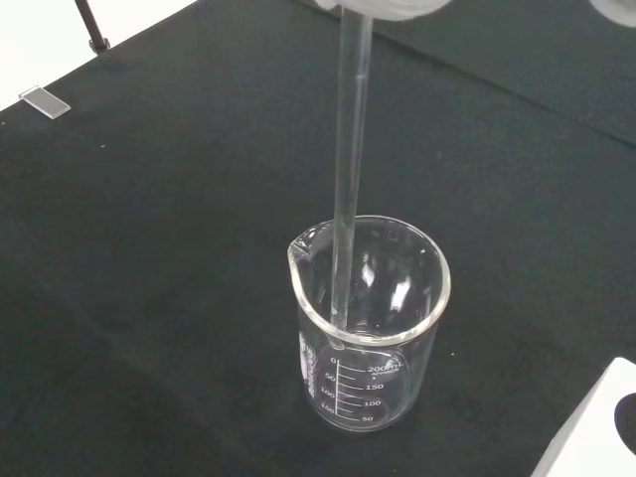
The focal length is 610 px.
| depth reading for the surface at (309, 105) | 49.2 cm |
| range the surface at (537, 241) to the surface at (310, 351) | 19.6 cm |
| camera range to the surface at (179, 450) | 31.2 cm |
| the surface at (589, 307) distance from viewpoint | 36.7 cm |
| shallower of the surface at (310, 351) and the surface at (255, 23) | the surface at (310, 351) |
| the surface at (255, 23)–the surface at (562, 330) distance | 38.9 cm |
